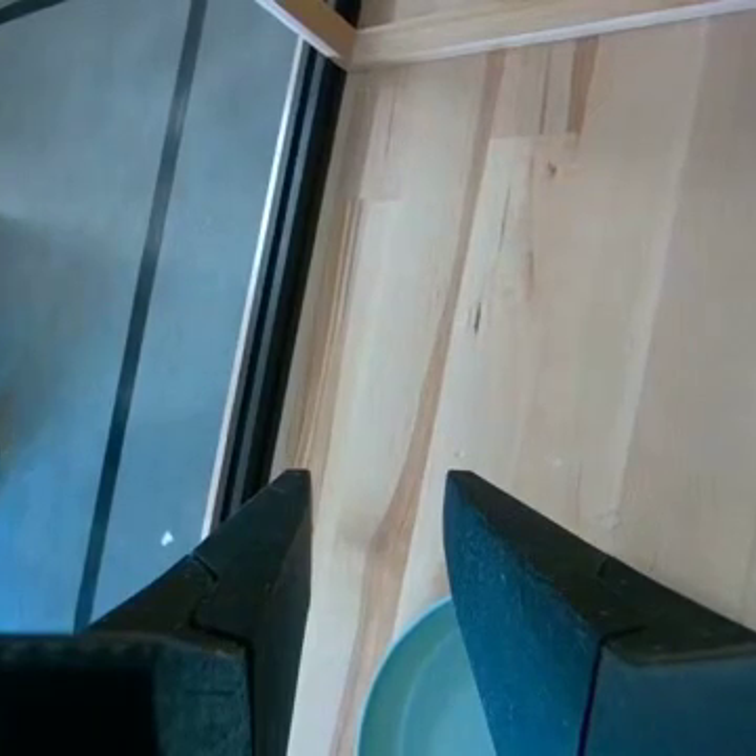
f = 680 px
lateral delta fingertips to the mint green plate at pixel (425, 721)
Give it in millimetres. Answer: 35 mm right.
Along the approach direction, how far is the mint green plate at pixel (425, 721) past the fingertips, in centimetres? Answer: Approx. 14 cm.
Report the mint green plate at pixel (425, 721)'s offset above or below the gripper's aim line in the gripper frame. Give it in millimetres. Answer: 193 mm down.
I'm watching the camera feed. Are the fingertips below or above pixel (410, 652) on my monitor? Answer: Above.
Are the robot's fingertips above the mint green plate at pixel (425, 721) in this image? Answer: Yes.
